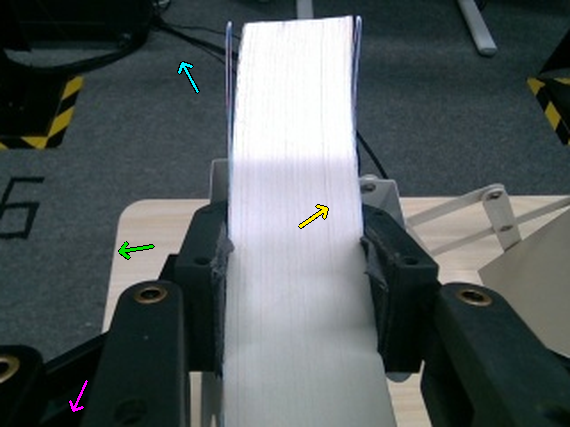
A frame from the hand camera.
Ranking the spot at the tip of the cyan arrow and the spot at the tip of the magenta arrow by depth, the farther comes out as the spot at the tip of the cyan arrow.
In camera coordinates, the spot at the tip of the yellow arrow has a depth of 4 inches.
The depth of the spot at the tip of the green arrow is 14 inches.
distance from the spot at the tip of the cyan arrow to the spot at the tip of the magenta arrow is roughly 61 inches
